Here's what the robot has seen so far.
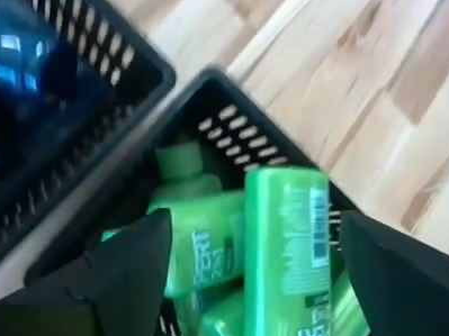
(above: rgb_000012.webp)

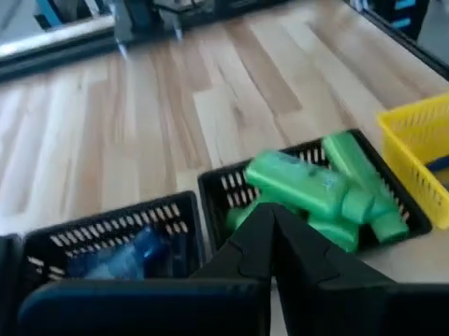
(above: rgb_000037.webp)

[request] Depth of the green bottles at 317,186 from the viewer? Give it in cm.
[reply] approximately 21.8 cm
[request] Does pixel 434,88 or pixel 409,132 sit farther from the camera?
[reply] pixel 434,88
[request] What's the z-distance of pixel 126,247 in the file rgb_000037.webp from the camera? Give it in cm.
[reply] approximately 25.3 cm
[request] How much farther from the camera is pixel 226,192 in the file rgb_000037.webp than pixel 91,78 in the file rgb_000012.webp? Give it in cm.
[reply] 11.5 cm
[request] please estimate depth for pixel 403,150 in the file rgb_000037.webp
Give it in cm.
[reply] approximately 25.0 cm
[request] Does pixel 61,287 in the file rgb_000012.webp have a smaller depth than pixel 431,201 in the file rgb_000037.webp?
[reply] yes
